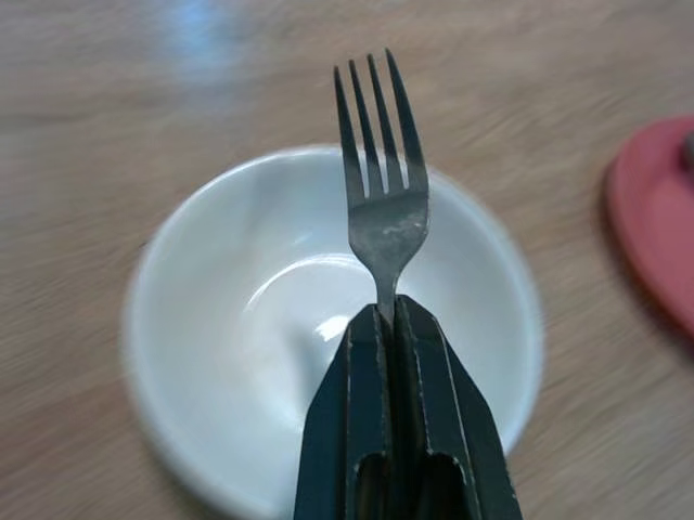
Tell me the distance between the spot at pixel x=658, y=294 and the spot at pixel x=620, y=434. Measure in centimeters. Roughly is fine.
7 cm.
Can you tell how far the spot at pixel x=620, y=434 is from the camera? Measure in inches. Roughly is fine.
7 in.
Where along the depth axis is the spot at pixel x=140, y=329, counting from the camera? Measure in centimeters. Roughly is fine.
15 cm.
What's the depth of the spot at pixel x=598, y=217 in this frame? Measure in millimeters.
251 mm.
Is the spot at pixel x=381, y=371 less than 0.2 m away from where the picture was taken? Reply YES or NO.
YES.
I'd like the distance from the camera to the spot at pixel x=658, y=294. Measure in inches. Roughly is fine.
8 in.
